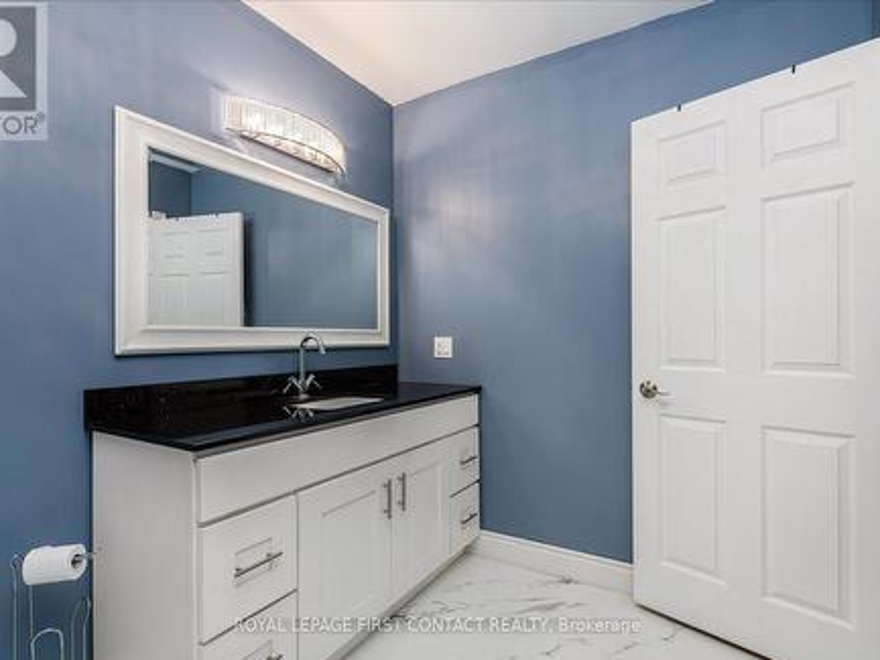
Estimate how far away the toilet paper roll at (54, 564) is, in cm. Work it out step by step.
Endpoints: (20, 569), (88, 560)
Real size: about 16.8 cm
Size in pixels = sqrt((88 - 20)^2 + (569 - 560)^2) = 69 px
Focal length: about 470 px
Distance from the camera = focal length * real size / size in pixels = 470 * 16.8 / 69 = 114.4 cm
